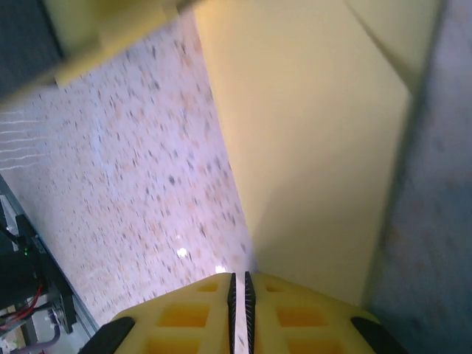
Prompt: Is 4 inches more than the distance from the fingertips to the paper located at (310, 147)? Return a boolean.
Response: True

